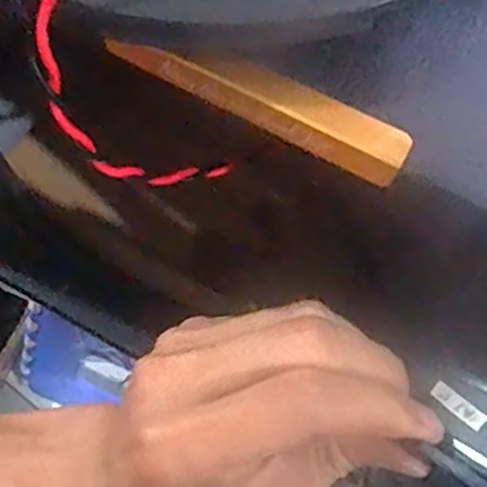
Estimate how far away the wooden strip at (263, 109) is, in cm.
17.6
